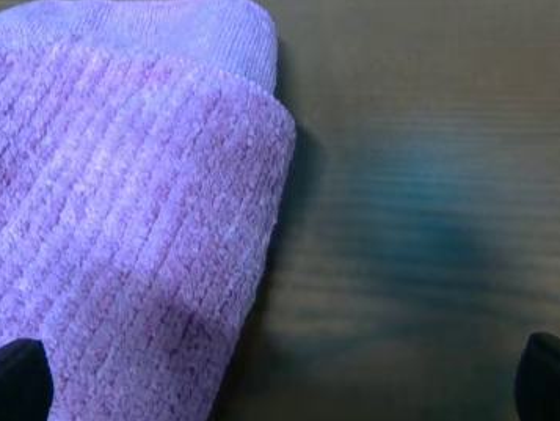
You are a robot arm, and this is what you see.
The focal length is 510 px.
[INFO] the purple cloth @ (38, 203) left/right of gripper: left
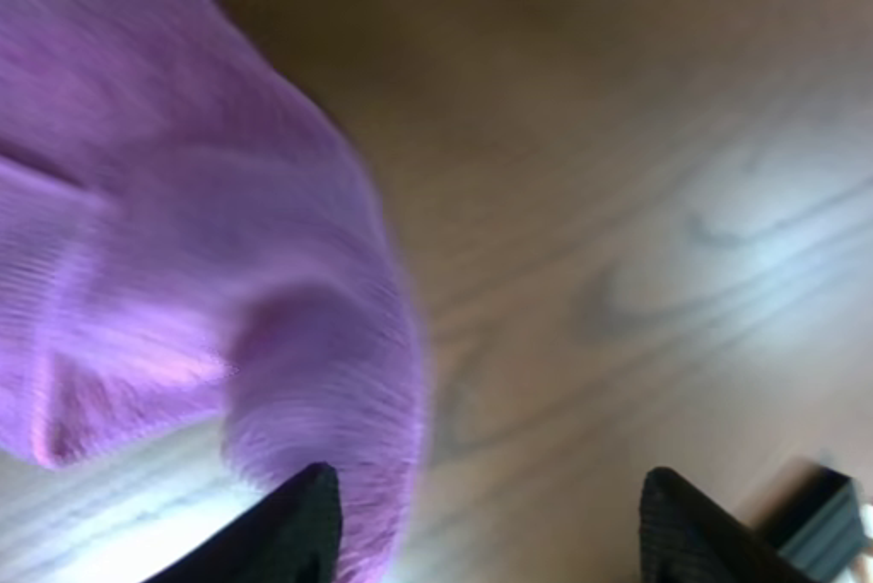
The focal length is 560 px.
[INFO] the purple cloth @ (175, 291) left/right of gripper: left
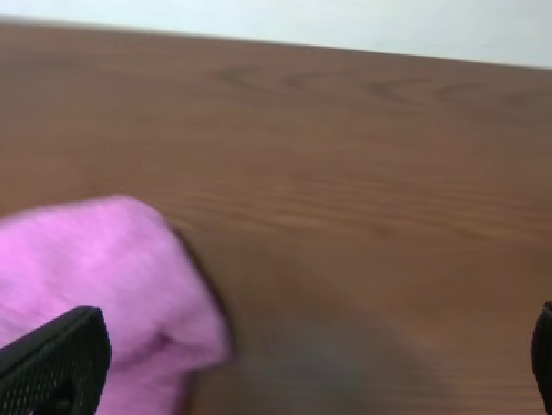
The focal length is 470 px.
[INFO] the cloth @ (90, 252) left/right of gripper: left
